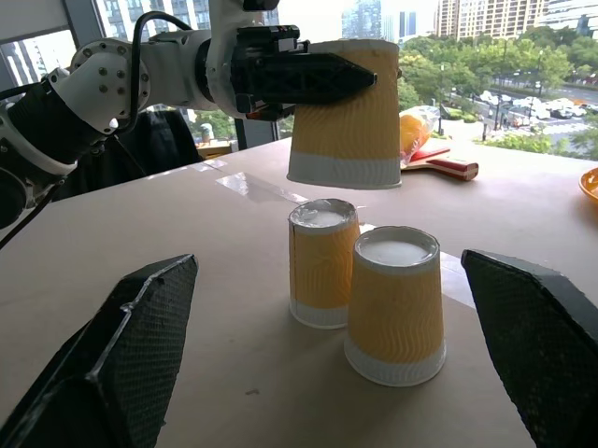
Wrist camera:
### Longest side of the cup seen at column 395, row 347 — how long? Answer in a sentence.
At its longest, the cup seen at column 395, row 347 measures roughly 102 millimeters.

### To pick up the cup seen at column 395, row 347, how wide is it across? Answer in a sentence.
The cup seen at column 395, row 347 is approximately 57 millimeters in width.

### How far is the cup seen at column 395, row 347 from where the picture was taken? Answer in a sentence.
From the look of it, the cup seen at column 395, row 347 is 230 millimeters from the camera.

